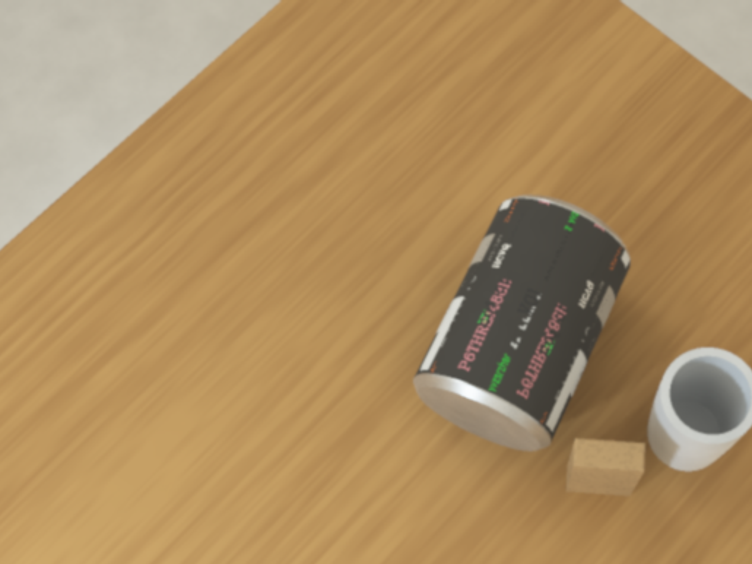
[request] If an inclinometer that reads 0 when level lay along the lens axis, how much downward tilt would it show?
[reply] 68°
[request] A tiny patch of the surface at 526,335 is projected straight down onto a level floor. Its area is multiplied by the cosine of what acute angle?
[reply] 12°
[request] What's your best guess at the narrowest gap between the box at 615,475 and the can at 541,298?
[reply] 1 cm
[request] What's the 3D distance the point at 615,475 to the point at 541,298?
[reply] 9 cm
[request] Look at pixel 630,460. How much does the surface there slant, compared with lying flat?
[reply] 2°
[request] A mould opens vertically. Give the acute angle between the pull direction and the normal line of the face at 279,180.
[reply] 0°
